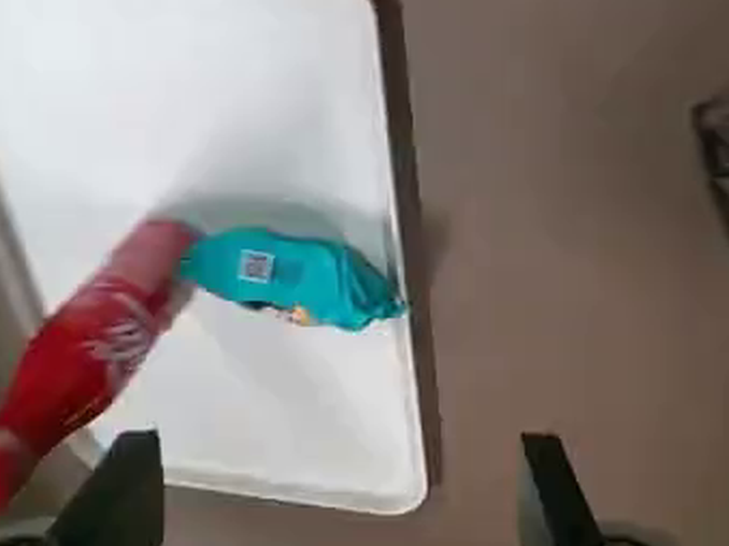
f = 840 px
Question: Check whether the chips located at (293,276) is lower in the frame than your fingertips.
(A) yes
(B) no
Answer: B

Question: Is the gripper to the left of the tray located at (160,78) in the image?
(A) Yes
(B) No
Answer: B

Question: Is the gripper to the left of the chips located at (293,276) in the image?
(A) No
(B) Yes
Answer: A

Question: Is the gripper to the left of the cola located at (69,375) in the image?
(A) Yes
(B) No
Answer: B

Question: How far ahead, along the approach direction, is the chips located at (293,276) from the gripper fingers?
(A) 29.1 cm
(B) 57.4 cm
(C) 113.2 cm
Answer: A

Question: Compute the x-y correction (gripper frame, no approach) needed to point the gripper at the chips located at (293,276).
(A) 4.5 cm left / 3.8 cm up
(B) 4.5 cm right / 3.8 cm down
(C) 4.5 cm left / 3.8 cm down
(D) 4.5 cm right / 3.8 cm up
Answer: C

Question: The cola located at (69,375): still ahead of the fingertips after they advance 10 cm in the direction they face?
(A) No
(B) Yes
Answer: B

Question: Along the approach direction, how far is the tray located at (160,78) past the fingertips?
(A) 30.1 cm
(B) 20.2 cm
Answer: A

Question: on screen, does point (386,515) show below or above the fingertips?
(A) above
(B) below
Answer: B

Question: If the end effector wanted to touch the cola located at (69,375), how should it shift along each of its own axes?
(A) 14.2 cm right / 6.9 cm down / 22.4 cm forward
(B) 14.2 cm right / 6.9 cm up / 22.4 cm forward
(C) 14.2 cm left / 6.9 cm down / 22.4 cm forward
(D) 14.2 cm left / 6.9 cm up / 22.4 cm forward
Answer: C

